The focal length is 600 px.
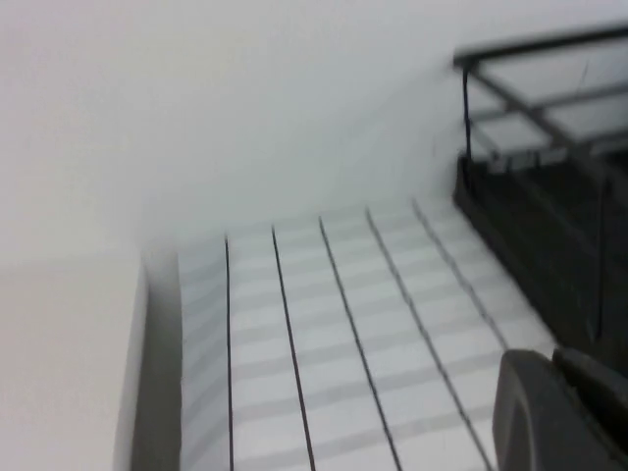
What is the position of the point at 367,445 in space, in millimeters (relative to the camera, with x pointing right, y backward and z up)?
(29, -346, -118)

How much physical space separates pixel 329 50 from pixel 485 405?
33.2 centimetres

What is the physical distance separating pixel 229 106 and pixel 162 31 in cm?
8.2

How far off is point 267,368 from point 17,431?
0.545 feet

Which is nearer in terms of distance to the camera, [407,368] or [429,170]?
[407,368]

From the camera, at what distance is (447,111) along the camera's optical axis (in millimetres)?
586

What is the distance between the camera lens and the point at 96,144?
1.688 feet

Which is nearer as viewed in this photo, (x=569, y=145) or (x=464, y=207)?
(x=569, y=145)

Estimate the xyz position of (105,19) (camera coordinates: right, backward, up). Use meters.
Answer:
(-0.163, -0.466, 0.172)

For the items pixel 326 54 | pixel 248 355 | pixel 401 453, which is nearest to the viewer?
pixel 401 453

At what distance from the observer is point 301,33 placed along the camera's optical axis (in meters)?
0.519

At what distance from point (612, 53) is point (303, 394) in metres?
0.456

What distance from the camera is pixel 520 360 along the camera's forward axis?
0.106 m

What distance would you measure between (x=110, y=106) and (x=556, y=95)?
0.422 m

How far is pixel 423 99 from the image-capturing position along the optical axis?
0.576 metres

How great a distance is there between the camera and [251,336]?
441 millimetres

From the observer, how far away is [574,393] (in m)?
0.092

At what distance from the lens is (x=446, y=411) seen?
36.1 centimetres

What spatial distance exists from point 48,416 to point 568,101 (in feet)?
1.767

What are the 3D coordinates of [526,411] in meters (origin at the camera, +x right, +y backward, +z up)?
(0.033, -0.094, -0.027)

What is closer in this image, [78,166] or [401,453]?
[401,453]

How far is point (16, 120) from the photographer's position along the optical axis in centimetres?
48.8

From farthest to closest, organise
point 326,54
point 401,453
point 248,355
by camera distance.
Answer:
point 326,54 > point 248,355 > point 401,453
